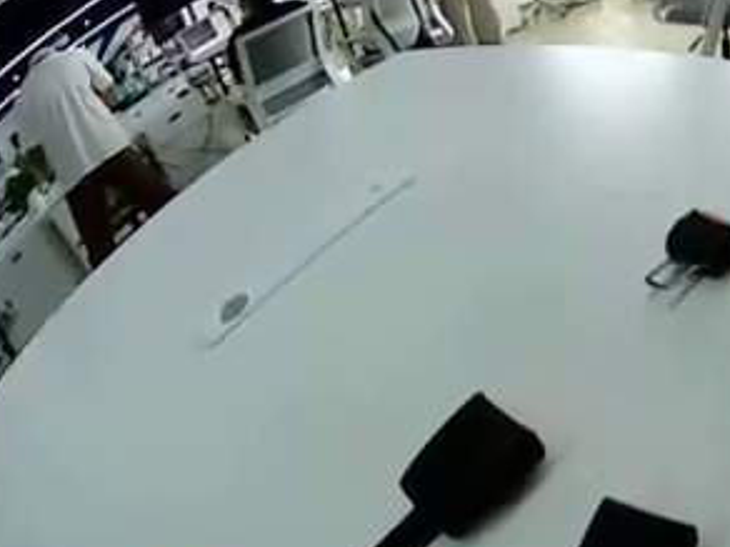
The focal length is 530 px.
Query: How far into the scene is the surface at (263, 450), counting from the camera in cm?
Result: 37.3 cm
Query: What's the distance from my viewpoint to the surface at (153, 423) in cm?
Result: 46.6 cm
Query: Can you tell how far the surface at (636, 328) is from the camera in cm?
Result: 30.5 cm
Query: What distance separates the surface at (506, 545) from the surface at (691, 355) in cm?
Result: 16.1 cm
